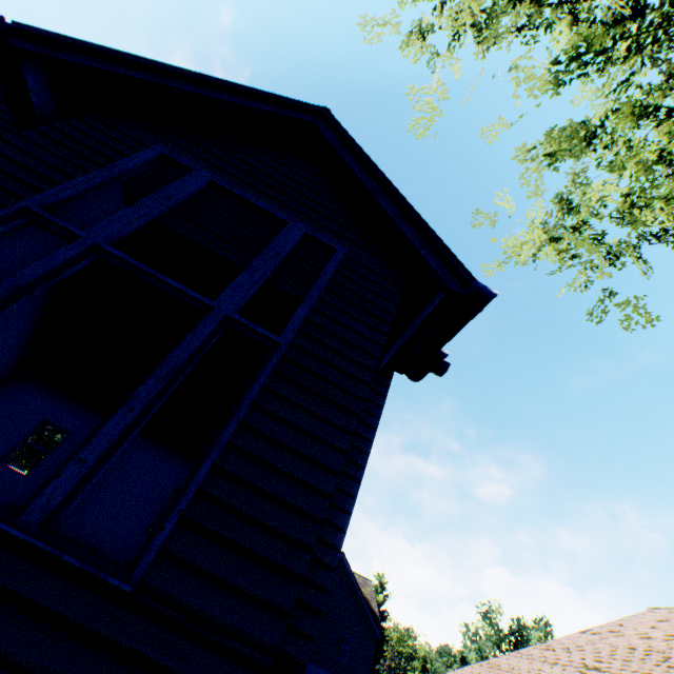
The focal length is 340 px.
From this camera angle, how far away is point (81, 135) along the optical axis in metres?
3.57

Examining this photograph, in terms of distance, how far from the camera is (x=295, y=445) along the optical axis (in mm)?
2430

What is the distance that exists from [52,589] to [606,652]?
41.0ft

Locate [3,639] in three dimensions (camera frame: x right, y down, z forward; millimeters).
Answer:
(-1462, 1328, 1479)

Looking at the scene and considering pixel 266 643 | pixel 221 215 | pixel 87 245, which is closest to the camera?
pixel 266 643

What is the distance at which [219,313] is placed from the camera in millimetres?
2855

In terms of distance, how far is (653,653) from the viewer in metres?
7.74

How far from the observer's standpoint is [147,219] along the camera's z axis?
324 centimetres

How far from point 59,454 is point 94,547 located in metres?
12.4

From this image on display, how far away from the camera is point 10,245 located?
3.55 meters

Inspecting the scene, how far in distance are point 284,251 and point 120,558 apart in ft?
9.34

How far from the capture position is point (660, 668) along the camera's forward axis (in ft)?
23.6

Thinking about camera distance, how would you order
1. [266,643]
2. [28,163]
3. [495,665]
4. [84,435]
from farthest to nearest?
[84,435] > [495,665] > [28,163] > [266,643]

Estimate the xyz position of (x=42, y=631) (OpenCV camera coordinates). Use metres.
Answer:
(-1.34, 1.34, 1.53)

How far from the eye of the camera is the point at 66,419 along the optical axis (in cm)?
1166

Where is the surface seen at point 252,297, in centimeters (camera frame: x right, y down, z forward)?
(-287, -133, 1139)

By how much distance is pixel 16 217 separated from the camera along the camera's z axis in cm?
278

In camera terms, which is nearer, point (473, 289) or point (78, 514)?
point (473, 289)

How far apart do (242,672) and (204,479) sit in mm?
957

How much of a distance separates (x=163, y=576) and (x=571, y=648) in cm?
1260

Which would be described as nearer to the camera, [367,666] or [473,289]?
[473,289]

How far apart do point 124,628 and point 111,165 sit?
12.7ft

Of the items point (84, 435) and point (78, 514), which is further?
point (84, 435)
